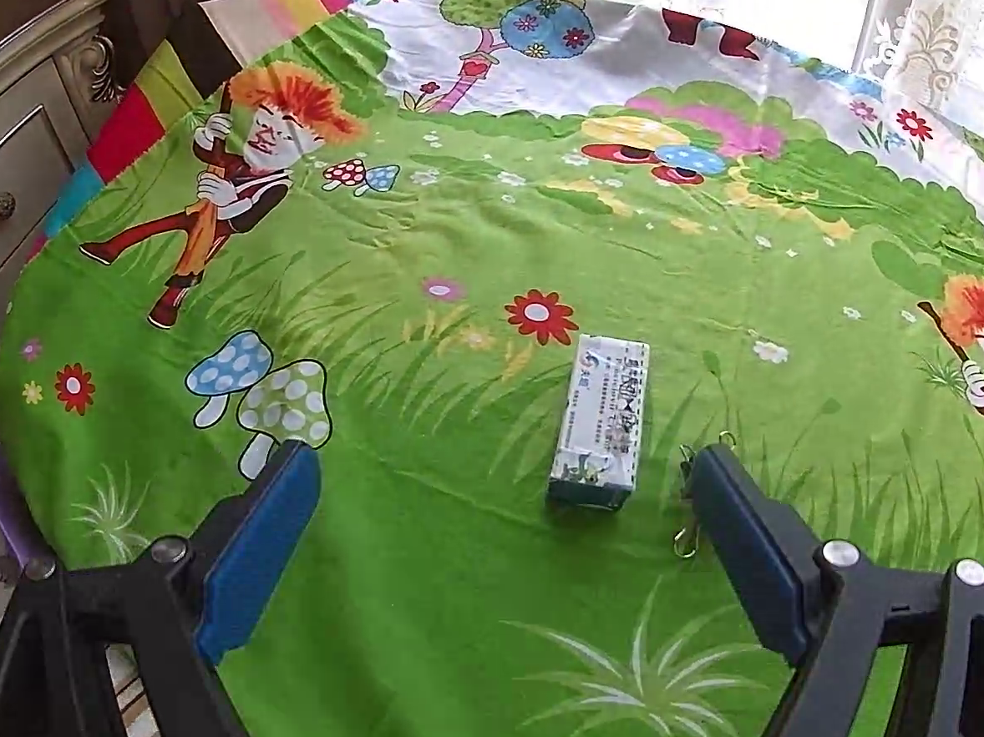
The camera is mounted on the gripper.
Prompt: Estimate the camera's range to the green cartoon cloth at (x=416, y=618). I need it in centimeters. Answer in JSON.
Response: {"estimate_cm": 17.1}

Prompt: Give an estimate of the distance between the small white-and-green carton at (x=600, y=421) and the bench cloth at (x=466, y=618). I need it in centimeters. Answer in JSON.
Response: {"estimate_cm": 9.6}

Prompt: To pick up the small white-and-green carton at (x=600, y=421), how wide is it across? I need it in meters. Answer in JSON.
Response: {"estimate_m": 0.032}

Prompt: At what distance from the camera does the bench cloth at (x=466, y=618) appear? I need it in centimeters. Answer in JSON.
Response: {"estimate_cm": 17.2}

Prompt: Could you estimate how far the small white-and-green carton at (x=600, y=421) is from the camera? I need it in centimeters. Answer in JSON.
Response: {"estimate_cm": 20.2}

